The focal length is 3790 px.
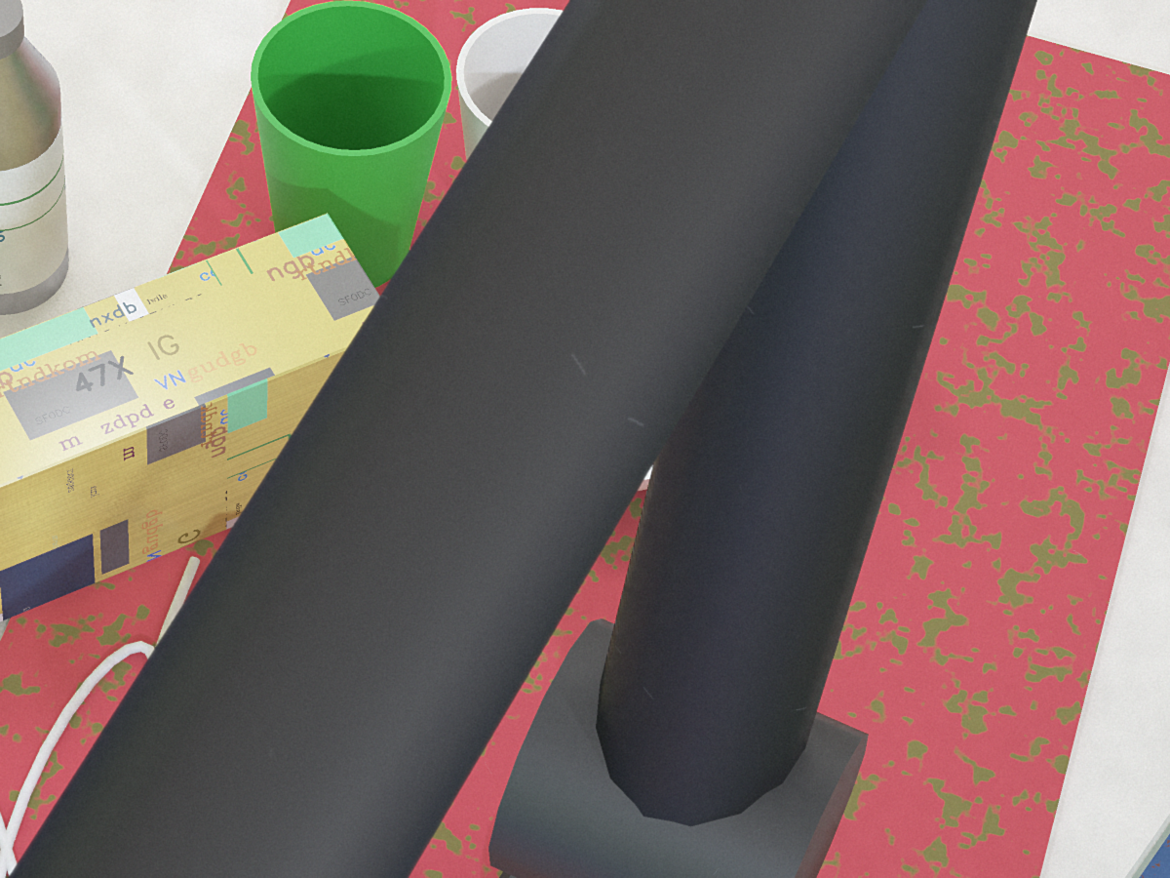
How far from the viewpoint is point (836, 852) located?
1478mm

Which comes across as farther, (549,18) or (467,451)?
(549,18)

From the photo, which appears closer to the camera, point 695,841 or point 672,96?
point 672,96

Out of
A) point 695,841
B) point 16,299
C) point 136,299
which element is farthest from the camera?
point 16,299

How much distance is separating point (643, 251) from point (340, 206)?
2.389 feet

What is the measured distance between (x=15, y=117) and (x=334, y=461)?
0.722 m

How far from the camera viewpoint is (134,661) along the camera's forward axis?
1501 mm

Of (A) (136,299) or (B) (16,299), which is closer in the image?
(A) (136,299)

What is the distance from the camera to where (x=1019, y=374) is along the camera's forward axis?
1616 millimetres

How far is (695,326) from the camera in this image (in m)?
0.840

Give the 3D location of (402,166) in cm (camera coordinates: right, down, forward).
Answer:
(-7.4, -11.0, 153.3)

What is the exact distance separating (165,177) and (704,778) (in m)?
0.501

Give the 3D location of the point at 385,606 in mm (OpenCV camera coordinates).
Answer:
(-42, 35, 790)

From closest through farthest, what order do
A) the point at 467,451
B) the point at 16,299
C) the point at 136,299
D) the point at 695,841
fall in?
the point at 467,451
the point at 695,841
the point at 136,299
the point at 16,299

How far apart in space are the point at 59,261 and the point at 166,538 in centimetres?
14.4

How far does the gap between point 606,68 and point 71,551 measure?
68.8 centimetres

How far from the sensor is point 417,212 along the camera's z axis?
1592mm

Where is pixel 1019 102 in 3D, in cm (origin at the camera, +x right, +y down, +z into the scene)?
(19.5, -15.1, 170.1)

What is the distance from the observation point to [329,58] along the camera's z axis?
1578mm

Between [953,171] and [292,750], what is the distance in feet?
1.181

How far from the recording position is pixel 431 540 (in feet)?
2.615

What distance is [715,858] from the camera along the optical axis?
1271mm

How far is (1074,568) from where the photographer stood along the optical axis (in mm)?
1562
